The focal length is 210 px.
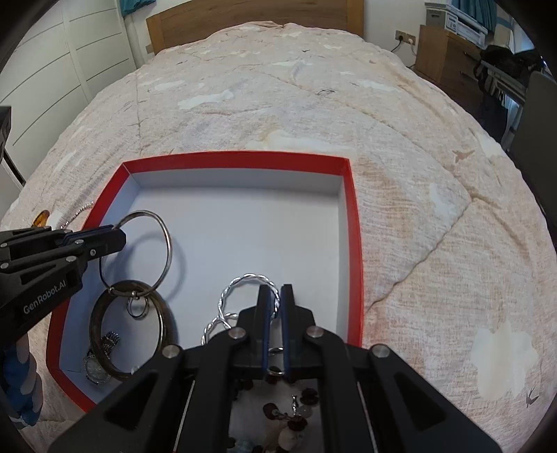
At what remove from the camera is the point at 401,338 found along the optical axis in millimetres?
100

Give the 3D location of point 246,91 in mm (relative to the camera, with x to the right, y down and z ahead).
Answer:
(-53, -260, 324)

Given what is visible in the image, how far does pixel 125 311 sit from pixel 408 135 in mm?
348

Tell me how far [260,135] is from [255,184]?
0.300 feet

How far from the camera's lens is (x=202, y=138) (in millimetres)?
234

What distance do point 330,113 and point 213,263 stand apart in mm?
246

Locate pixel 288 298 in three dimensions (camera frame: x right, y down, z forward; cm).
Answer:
(0.6, 3.1, 10.1)

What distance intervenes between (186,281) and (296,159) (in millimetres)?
115

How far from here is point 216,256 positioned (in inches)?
5.68

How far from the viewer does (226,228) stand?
6.12 inches

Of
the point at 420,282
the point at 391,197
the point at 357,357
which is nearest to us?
the point at 357,357

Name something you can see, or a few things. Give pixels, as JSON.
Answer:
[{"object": "dark bangle", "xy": [101, 312]}, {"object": "watch", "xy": [95, 369]}, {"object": "wooden cabinet", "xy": [445, 52]}, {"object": "wooden headboard", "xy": [251, 10]}, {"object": "twisted silver hoop earring", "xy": [243, 280]}, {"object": "thin silver bangle", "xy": [164, 229]}]

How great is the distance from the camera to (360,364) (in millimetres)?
61

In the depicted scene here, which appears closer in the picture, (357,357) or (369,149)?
(357,357)

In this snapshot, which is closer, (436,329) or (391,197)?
(436,329)

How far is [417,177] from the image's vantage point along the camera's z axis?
168 mm

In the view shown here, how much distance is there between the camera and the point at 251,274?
135 mm

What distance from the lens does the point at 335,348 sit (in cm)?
6.5
